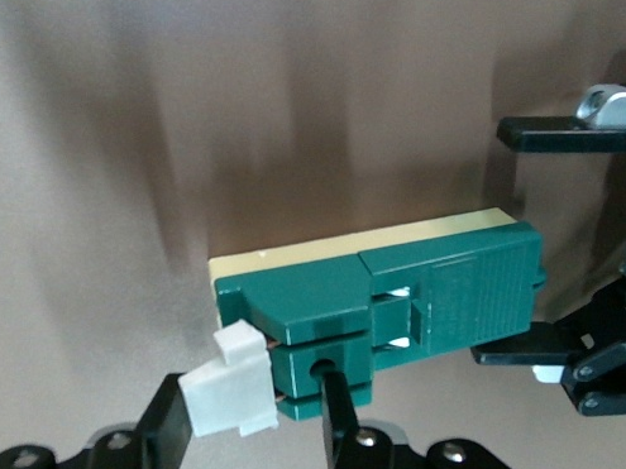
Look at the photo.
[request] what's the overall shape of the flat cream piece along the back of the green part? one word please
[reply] rectangular
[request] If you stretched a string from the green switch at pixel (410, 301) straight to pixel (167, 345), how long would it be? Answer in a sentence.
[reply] Going straight from the green switch at pixel (410, 301) to pixel (167, 345) covers 0.095 m.
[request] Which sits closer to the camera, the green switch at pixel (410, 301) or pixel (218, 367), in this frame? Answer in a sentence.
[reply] Looking at the green switch at pixel (410, 301) and pixel (218, 367), the camera sits closer to pixel (218, 367).
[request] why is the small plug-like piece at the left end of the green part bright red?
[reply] it's actually white, not red.
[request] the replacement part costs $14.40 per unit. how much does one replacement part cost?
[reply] one replacement part costs $14.40.
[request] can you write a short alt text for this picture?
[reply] a green and cream plastic component with a small white piece on it, sitting on a plain surface between black gripper fingers.
